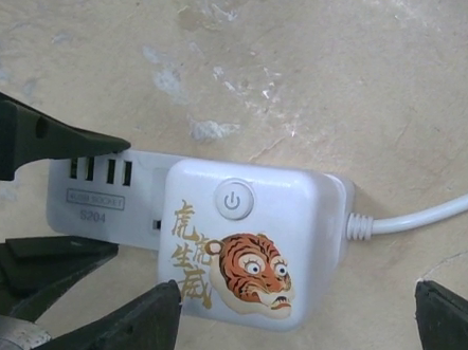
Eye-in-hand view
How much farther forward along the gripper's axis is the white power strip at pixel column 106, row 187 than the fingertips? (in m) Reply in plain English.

The gripper's remaining advance to be level with the white power strip at pixel column 106, row 187 is 0.09 m.

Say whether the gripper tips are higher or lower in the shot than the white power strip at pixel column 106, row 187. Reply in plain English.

The gripper tips are lower in the shot.

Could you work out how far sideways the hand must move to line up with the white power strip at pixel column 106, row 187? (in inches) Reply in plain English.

Compared with the fingertips, the white power strip at pixel column 106, row 187 sits off to the side by 4 in left.

